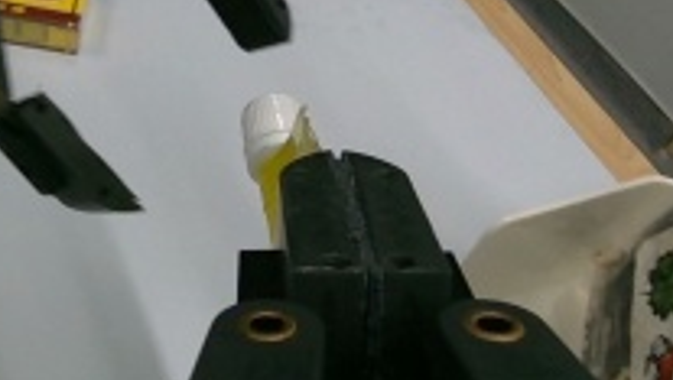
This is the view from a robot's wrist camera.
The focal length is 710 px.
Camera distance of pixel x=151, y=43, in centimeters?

44 cm

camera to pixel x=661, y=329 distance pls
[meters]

0.30 m

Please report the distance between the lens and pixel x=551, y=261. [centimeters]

38 cm

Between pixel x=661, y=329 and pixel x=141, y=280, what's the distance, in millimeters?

230 mm

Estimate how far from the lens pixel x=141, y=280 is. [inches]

13 in

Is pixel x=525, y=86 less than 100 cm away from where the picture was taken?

Yes

